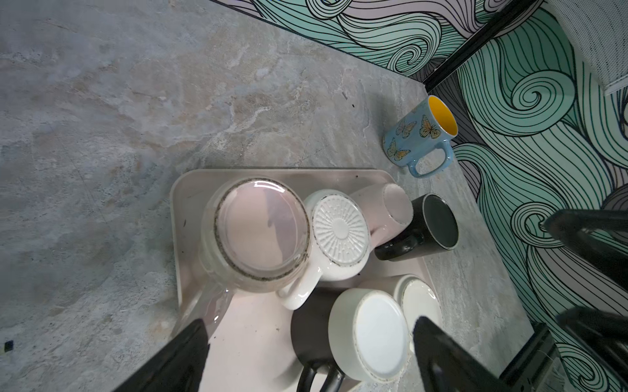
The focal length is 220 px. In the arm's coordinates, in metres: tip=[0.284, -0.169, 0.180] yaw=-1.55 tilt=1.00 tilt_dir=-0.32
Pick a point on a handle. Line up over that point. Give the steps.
Handle: pixel (295, 293)
Going straight down, the gripper lands at: (231, 322)
Error right in the image ≈ 0.040 m
Error up in the image ≈ 0.022 m
Image right, in the arm's axes = (cos(yaw), sin(yaw)) = (cos(-1.55), sin(-1.55)) = (0.021, -1.000)
Image up, in the arm's axes = (-sin(yaw), cos(yaw)) = (1.000, 0.021)
Move = error right * image right + error up * image up = 0.040 * (0.021, -1.000) + 0.022 * (1.000, 0.021) = (0.023, -0.040) m
Goal = tip + move = (0.284, -0.169) + (0.023, -0.040) = (0.307, -0.209) m
Length of the move = sqrt(0.023^2 + (-0.040)^2) = 0.046 m
Lined up before the move (within 0.02 m)? 0.046 >= 0.02, so no
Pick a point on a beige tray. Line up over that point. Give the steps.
Beige tray: pixel (252, 358)
Going straight down, the gripper lands at: (231, 322)
Error right in the image ≈ 0.025 m
Error up in the image ≈ -0.032 m
Image right, in the arm's axes = (cos(yaw), sin(yaw)) = (cos(-1.55), sin(-1.55)) = (0.021, -1.000)
Image up, in the arm's axes = (-sin(yaw), cos(yaw)) = (1.000, 0.021)
Move = error right * image right + error up * image up = 0.025 * (0.021, -1.000) + (-0.032) * (1.000, 0.021) = (-0.031, -0.026) m
Goal = tip + move = (0.284, -0.169) + (-0.031, -0.026) = (0.253, -0.195) m
Length of the move = sqrt((-0.031)^2 + (-0.026)^2) = 0.040 m
Lined up before the move (within 0.02 m)? 0.040 >= 0.02, so no
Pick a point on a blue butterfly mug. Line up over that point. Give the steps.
Blue butterfly mug: pixel (424, 132)
Going straight down, the gripper lands at: (231, 322)
Error right in the image ≈ 0.284 m
Error up in the image ≈ 0.286 m
Image right, in the arm's axes = (cos(yaw), sin(yaw)) = (cos(-1.55), sin(-1.55)) = (0.021, -1.000)
Image up, in the arm's axes = (-sin(yaw), cos(yaw)) = (1.000, 0.021)
Move = error right * image right + error up * image up = 0.284 * (0.021, -1.000) + 0.286 * (1.000, 0.021) = (0.292, -0.278) m
Goal = tip + move = (0.284, -0.169) + (0.292, -0.278) = (0.576, -0.447) m
Length of the move = sqrt(0.292^2 + (-0.278)^2) = 0.403 m
Lined up before the move (within 0.02 m)? 0.403 >= 0.02, so no
